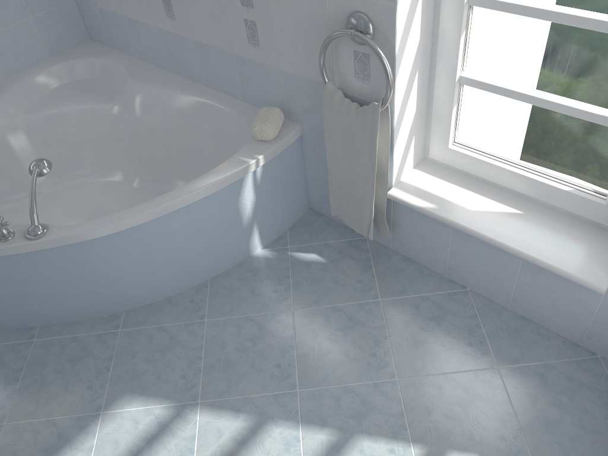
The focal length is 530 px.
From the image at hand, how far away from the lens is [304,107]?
2.00 metres

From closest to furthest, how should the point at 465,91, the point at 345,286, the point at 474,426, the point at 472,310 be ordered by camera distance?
the point at 474,426, the point at 465,91, the point at 472,310, the point at 345,286

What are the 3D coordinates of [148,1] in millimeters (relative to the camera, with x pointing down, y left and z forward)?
(-985, 675, 2289)

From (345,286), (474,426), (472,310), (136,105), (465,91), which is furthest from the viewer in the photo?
(136,105)

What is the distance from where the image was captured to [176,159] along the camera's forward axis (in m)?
2.51

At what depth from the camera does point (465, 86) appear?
1.72 meters

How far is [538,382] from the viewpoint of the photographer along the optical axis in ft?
5.56

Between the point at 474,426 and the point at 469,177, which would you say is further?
the point at 469,177

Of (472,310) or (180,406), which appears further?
(472,310)

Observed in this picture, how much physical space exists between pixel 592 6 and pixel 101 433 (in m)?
1.90

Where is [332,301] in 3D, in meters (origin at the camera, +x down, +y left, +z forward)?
(0.28, -0.11, 2.01)

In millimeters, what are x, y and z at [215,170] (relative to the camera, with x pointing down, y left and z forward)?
(-210, 323, 1926)

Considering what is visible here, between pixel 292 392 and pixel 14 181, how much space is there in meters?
1.78

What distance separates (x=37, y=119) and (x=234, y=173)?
4.13 feet

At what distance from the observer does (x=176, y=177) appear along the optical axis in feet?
8.33

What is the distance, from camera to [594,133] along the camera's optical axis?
4.99 ft

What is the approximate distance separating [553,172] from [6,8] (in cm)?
252

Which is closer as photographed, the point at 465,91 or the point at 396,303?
the point at 465,91

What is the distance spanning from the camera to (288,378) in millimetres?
1792

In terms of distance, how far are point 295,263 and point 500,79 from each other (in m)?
1.03

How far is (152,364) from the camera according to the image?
1.89 metres

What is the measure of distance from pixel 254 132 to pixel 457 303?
0.99 meters

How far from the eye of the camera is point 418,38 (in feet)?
5.36
